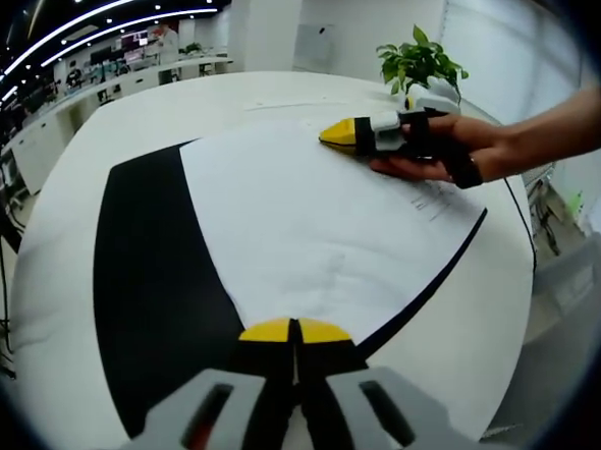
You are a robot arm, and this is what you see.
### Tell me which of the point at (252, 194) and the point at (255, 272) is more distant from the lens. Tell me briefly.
The point at (252, 194).

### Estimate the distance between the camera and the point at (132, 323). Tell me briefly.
Estimated at 3.9 inches.

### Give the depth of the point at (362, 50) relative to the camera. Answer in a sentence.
I'd estimate 80.4 inches.

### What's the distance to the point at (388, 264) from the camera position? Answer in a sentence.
The depth is 6.2 inches.

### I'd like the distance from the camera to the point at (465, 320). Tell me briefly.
Approximately 5.2 inches.

